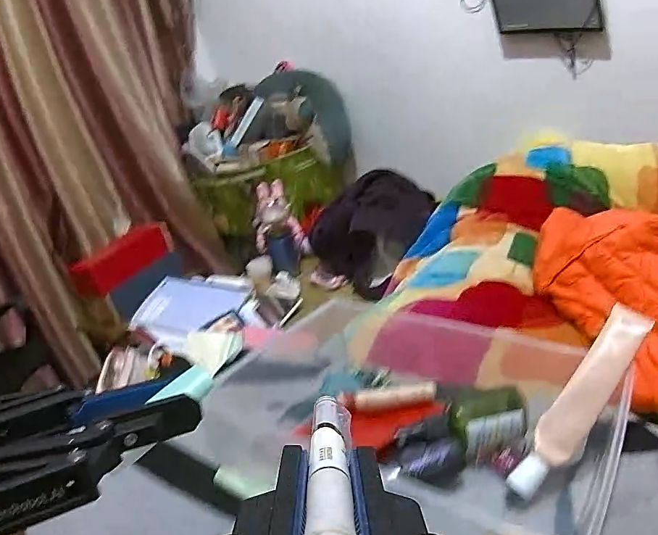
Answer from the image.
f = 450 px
What depth would a depth sensor at the camera report for the point at (195, 60)?
A) 147 cm
B) 321 cm
C) 475 cm
D) 217 cm
-> D)
Range to the point at (506, 23)?
A) 137 cm
B) 29 cm
C) 63 cm
D) 14 cm
-> A)
Give the depth of the point at (654, 404) relative to the camera.
A) 64 cm
B) 21 cm
C) 36 cm
D) 12 cm
-> C)
